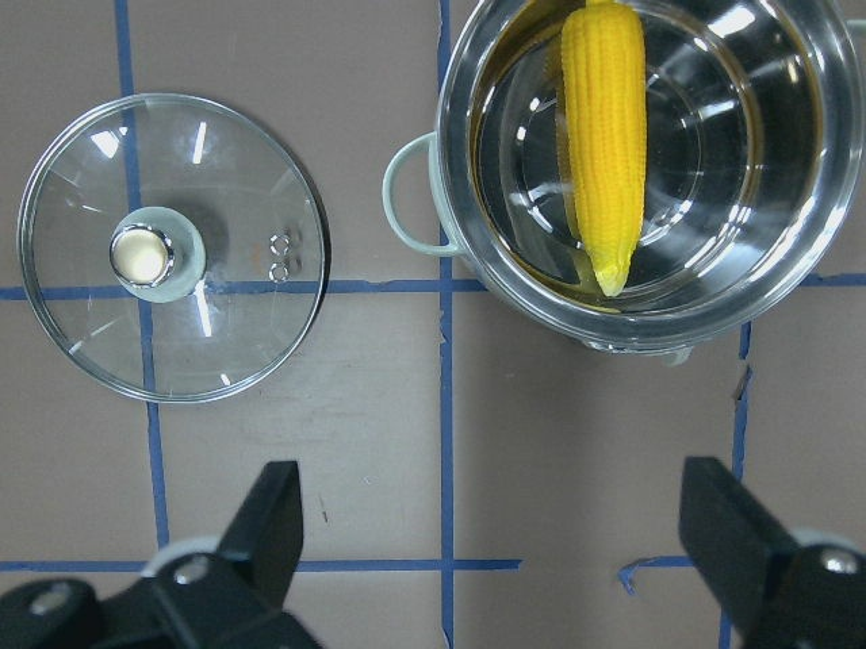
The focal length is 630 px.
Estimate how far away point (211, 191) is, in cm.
48.8
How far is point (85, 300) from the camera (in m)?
0.501
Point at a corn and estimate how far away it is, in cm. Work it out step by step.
Position in the image: (605, 135)
Edge pixels: (568, 150), (646, 145)
Size in the image = sqrt((646 - 568)^2 + (150 - 145)^2) = 78 px
Actual size: about 4.9 cm
Distance = focal length * actual size / size in the image = 630 * 4.9 / 78 = 39.6 cm
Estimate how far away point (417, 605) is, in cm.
54.0
